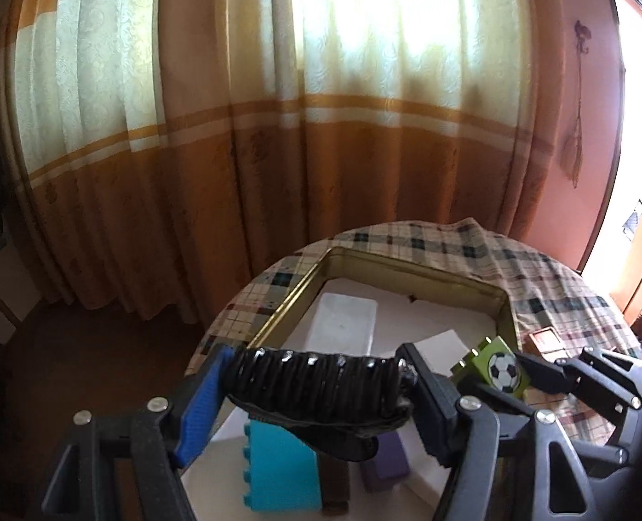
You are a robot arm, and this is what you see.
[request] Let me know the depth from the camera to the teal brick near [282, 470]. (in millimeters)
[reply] ~121 mm.
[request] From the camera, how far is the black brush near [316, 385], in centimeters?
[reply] ~8.9 cm.
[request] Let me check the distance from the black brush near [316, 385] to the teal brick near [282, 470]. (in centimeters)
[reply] ~8.1 cm.
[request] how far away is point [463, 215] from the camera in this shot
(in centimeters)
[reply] ~67.8 cm.
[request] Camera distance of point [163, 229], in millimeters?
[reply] ~735 mm.
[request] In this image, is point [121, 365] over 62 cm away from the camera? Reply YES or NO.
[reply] YES.
